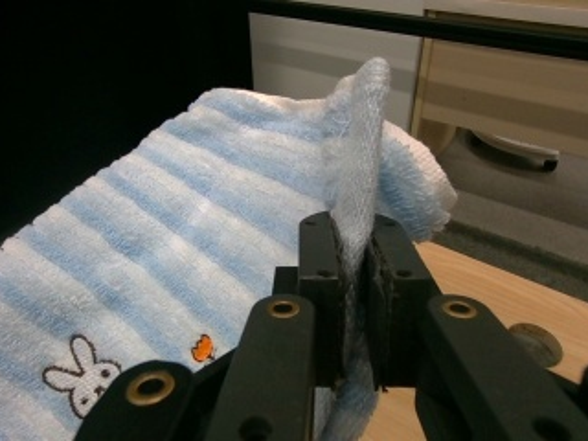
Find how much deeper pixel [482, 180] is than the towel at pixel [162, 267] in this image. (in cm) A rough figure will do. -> The depth of pixel [482, 180] minus the depth of the towel at pixel [162, 267] comes out to 146 centimeters.
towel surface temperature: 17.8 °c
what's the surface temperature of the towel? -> 17.8 °c
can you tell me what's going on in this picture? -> a black gripper is pinching a blue and white striped towel with a bunny on it, above a light wooden surface.
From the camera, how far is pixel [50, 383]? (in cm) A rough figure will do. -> Looking through the camera, pixel [50, 383] is about 12 centimeters away.
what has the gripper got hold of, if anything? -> it's holding a fold of the striped towel.
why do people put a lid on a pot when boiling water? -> it keeps the heat in so the water boils faster.
